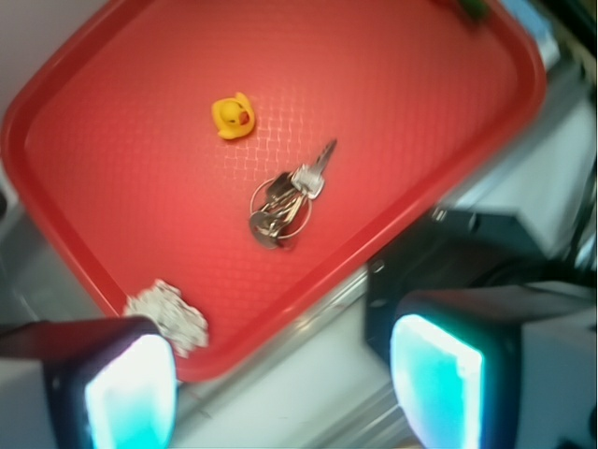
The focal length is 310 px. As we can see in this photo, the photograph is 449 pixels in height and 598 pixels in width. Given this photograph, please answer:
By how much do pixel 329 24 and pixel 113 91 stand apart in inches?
7.55

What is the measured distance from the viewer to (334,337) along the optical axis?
25.0cm

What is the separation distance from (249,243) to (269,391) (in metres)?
0.126

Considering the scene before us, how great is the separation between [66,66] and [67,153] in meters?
0.078

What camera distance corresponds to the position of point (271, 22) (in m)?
0.246

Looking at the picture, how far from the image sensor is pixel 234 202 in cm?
25.1

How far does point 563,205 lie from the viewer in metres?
0.234

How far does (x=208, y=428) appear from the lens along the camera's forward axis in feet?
0.854

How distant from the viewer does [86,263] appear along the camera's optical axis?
0.254 meters

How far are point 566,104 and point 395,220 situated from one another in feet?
0.592

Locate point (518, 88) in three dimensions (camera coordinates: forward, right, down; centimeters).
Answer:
(22.9, 18.7, -11.2)

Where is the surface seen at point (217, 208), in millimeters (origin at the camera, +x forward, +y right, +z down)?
(253, -55, -17)

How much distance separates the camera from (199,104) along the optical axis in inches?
9.93

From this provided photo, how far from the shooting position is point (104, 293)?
24.9cm

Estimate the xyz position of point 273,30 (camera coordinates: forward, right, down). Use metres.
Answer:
(0.246, -0.009, -0.163)

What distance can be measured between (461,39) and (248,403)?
348mm

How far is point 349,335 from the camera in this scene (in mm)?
248

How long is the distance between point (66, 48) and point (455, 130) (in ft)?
1.106
